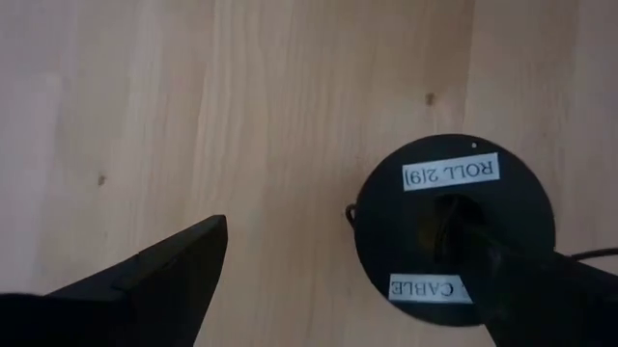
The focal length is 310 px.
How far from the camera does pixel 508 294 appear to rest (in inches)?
3.12

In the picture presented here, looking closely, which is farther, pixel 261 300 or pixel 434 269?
pixel 261 300

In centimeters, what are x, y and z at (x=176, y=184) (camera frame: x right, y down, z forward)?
(-7.0, 0.4, 16.2)

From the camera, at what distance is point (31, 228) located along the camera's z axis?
173mm

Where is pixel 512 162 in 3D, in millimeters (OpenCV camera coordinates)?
(69, -5, 106)

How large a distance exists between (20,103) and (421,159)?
8.72 inches

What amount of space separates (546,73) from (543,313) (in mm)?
118

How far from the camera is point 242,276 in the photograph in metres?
0.154

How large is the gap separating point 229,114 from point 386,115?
79 mm

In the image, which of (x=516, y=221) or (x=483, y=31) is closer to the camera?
(x=516, y=221)

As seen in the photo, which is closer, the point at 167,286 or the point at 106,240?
the point at 167,286

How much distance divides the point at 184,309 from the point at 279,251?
0.076 m

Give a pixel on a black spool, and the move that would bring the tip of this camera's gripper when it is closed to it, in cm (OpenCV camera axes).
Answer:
(452, 229), offset (3.7, -0.1, -0.6)

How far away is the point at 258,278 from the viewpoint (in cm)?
15.3

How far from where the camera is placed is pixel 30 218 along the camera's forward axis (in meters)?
0.173

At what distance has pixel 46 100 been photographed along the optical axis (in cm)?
17.7

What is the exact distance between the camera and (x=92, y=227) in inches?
6.59

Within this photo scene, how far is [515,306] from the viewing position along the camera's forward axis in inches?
3.04
